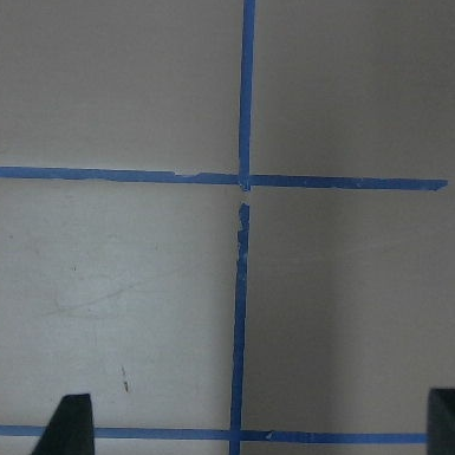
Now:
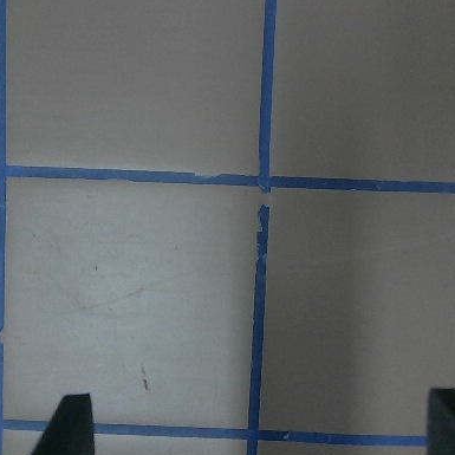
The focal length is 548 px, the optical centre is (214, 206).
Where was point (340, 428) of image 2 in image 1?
[323, 427]
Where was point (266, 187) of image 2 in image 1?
[246, 185]
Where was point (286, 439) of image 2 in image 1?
[268, 439]
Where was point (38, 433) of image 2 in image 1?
[21, 436]
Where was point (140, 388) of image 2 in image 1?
[120, 390]
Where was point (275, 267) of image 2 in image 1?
[256, 266]
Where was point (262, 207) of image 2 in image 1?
[243, 206]
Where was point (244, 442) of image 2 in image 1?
[226, 443]
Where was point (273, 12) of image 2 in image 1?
[252, 10]
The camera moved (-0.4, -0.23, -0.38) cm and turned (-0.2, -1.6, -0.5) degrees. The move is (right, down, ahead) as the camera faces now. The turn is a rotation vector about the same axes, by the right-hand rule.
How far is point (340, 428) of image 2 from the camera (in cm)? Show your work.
Same point in image 1: (323, 427)
Lens distortion: small
With the camera's turn undone = (323, 427) rotated by (0.2, 1.6, 0.5) degrees = (337, 427)
Disparity in x = 337 - 340 = -3 px, too small to triangulate
Depth ~ 51.8 cm
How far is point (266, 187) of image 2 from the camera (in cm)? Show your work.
Same point in image 1: (246, 185)
Lens distortion: small
With the camera's turn undone = (246, 185) rotated by (0.2, 1.6, 0.5) degrees = (262, 183)
Disparity in x = 262 - 266 = -4 px, too small to triangulate
Depth ~ 49.9 cm
